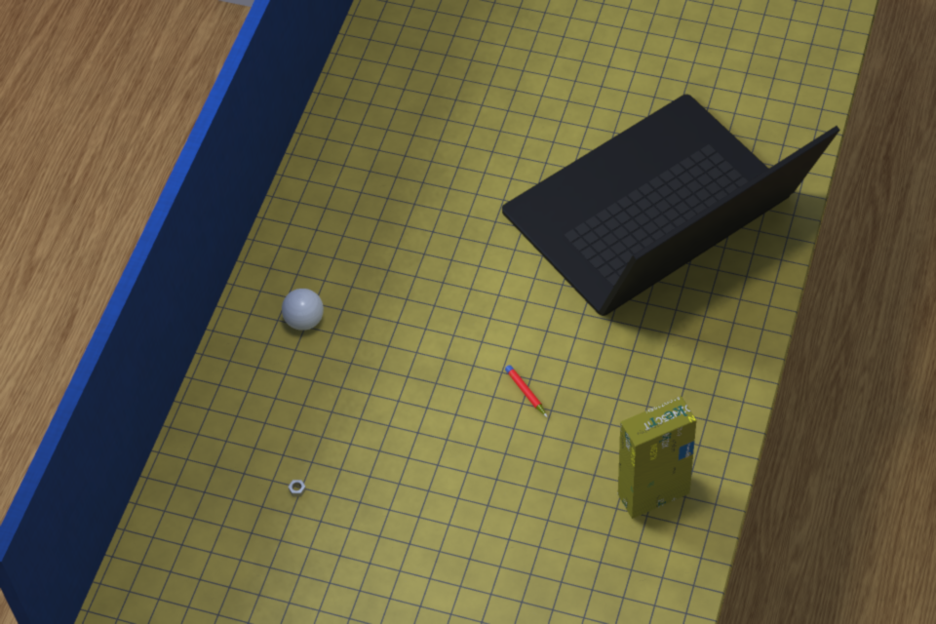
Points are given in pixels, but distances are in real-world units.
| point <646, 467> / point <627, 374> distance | 24 cm |
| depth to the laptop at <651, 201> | 293 cm |
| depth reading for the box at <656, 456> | 255 cm |
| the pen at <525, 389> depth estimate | 276 cm |
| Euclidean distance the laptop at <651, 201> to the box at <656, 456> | 50 cm |
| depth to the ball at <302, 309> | 280 cm |
